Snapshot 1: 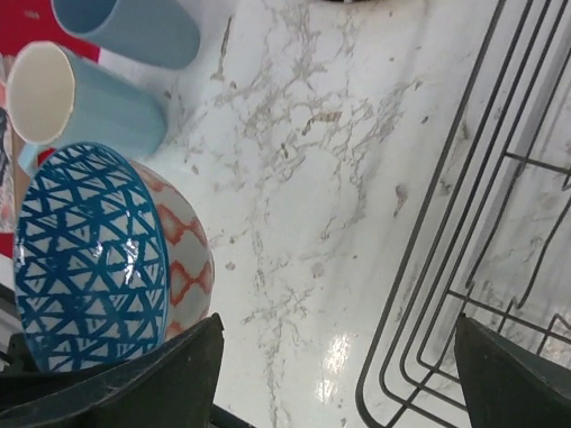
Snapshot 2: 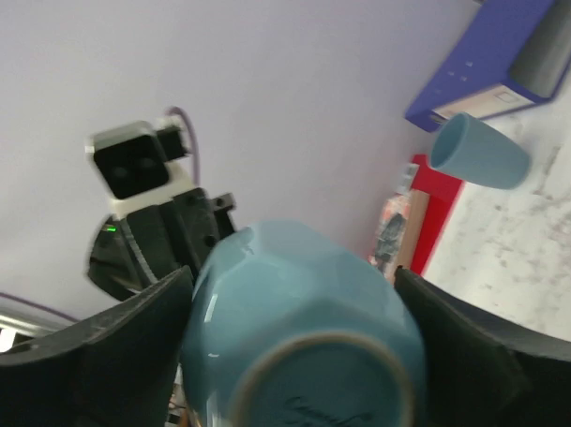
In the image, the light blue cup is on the right.
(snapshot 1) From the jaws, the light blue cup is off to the left as seen in the photo.
